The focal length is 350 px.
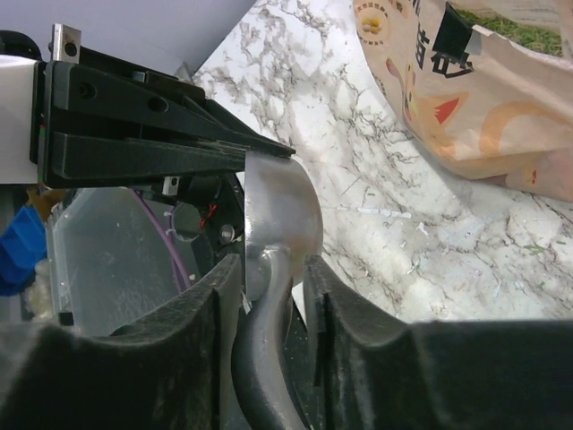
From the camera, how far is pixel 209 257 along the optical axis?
53.5 cm

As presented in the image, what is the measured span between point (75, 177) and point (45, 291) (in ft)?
7.540

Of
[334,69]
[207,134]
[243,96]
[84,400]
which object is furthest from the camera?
[243,96]

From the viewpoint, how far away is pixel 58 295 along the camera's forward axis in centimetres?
79.7

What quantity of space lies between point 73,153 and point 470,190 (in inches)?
13.14

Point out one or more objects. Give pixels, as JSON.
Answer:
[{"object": "clean litter", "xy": [528, 31]}]

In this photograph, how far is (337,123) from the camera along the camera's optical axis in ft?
1.481

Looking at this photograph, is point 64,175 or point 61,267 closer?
point 64,175

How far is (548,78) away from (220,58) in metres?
0.557

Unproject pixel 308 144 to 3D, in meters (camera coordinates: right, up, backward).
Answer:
(0.027, 0.096, -0.472)

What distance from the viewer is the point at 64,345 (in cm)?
3.3

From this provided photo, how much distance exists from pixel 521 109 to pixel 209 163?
7.41 inches

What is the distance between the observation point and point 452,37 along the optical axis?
19.2cm

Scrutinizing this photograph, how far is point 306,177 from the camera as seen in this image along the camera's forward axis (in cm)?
19.5

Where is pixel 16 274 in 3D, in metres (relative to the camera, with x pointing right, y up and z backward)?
(-1.654, -0.353, -2.120)

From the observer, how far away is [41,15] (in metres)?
0.524

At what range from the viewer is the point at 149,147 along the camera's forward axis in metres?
0.184

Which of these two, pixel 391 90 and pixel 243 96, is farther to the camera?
pixel 243 96
